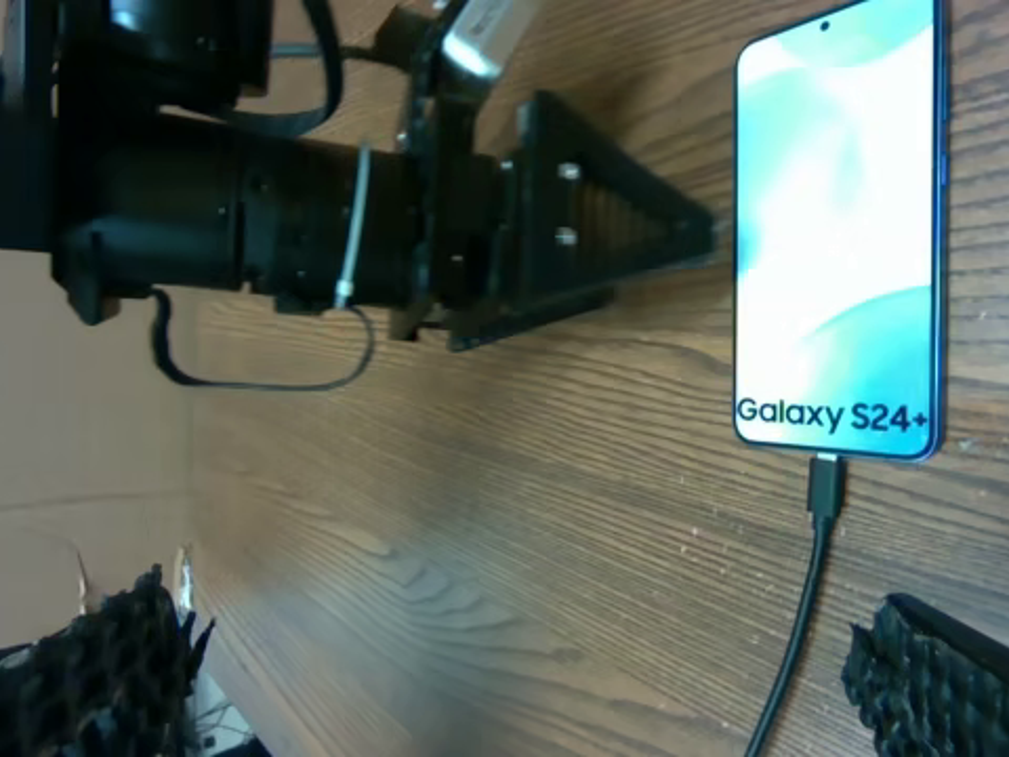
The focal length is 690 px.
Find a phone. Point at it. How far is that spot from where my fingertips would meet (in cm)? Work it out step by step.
Where the fingertips would meet: pixel (538, 626), depth ≈ 9.5 cm
Phone: pixel (843, 80), depth ≈ 23.7 cm
Ahead = object depth − fingertip depth = 23.7 − 9.5 = 14.2 cm
Right of the fingertips ≈ 10.6 cm
Down from the fingertips ≈ -13.8 cm
Distance = √(ahead² + right² + down²) = √(14.2² + 10.6² + (-13.8)²) = 22.5 cm
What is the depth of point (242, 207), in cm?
21.6
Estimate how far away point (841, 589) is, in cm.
24.8
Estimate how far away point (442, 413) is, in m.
0.431
